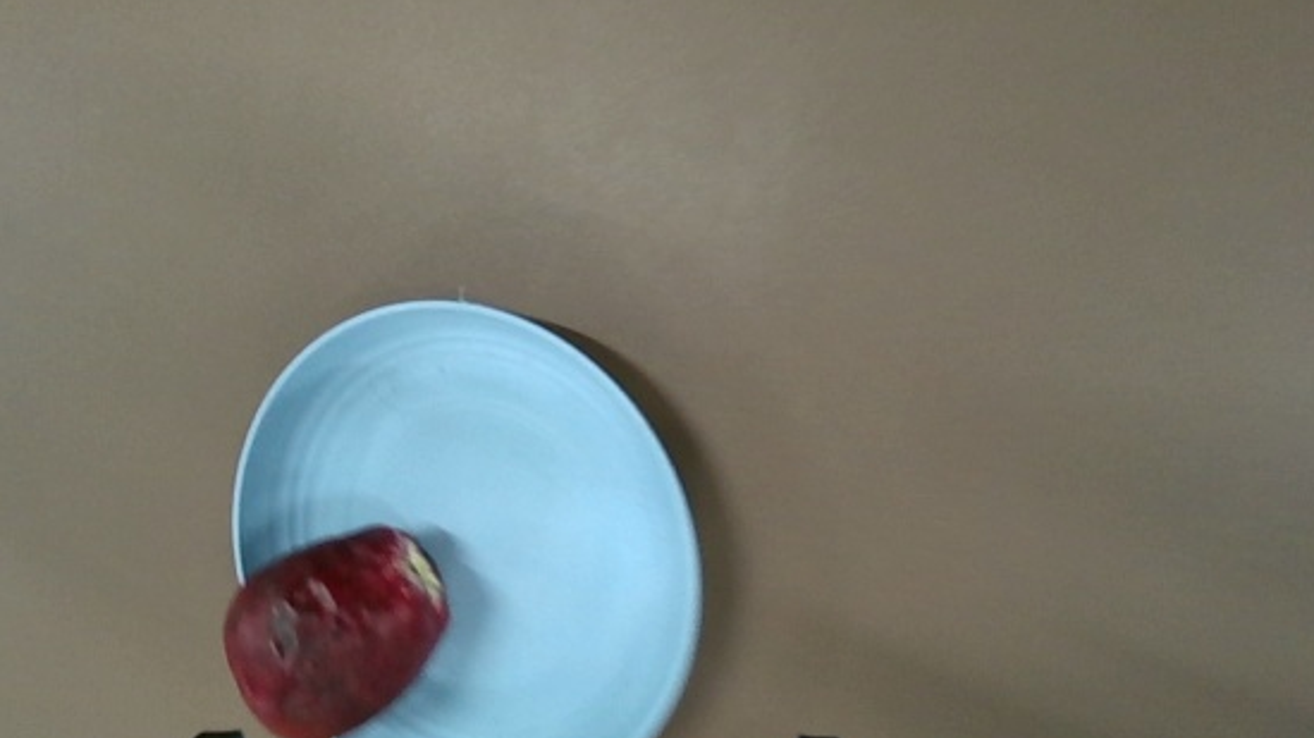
Input: depth of the dark red apple at (335, 626)
Measure in cm. Return JSON.
Output: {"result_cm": 33.2}
Input: depth of the light blue round plate at (452, 423)
Measure in cm. Return JSON.
Output: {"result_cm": 36.8}
Input: Looking at the picture, what's the actual width of the dark red apple at (335, 626) (cm)? Return JSON.
Output: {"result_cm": 8.2}
